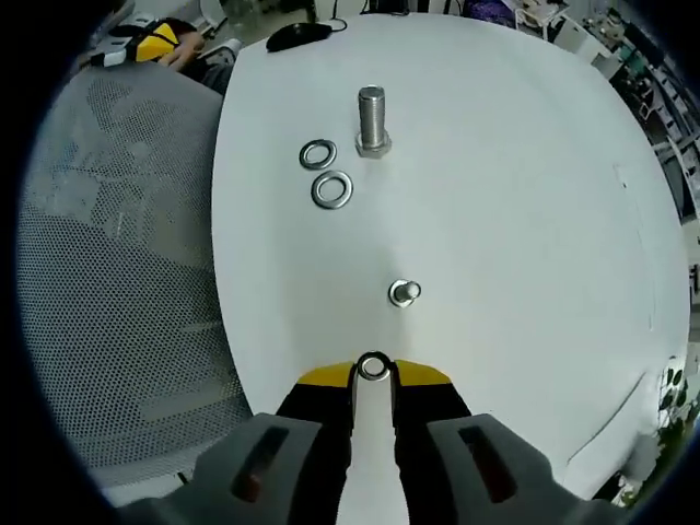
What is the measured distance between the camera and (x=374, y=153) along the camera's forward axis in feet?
0.629

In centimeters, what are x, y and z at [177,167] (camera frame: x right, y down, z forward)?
(-22.7, -11.5, 19.6)

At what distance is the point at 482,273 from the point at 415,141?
140 mm

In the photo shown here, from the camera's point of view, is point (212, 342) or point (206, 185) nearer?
point (212, 342)

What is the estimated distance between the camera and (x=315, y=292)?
182mm

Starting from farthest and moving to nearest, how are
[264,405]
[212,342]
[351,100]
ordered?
1. [351,100]
2. [212,342]
3. [264,405]

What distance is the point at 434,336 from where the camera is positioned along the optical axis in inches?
6.80

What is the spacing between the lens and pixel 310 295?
0.595ft

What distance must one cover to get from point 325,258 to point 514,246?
172 mm

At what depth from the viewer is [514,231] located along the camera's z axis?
18.5 centimetres

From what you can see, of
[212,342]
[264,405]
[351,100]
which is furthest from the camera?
[351,100]

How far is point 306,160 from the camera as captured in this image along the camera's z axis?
0.201 meters

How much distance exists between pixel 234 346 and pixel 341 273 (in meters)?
0.120

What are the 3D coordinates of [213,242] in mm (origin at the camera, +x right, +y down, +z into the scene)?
(-148, -19, 193)

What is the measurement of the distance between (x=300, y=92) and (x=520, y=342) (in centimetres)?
36.5

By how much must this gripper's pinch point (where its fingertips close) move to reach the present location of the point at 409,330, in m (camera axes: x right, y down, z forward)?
(0.025, -0.001, 0.047)

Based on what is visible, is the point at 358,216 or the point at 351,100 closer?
the point at 358,216

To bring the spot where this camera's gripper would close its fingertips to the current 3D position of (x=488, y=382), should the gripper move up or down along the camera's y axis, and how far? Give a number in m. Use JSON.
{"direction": "down", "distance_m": 0.053}

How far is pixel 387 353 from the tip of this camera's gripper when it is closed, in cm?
4.8

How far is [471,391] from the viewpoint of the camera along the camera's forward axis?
163mm

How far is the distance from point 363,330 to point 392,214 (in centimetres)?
9.7

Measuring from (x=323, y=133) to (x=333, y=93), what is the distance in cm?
6.9

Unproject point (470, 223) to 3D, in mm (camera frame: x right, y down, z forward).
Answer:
(95, -33, 187)

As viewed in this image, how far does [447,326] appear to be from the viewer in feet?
0.570

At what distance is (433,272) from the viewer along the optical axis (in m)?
0.181

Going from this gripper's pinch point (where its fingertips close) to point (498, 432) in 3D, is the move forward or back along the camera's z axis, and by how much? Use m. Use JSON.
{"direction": "back", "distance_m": 0.083}
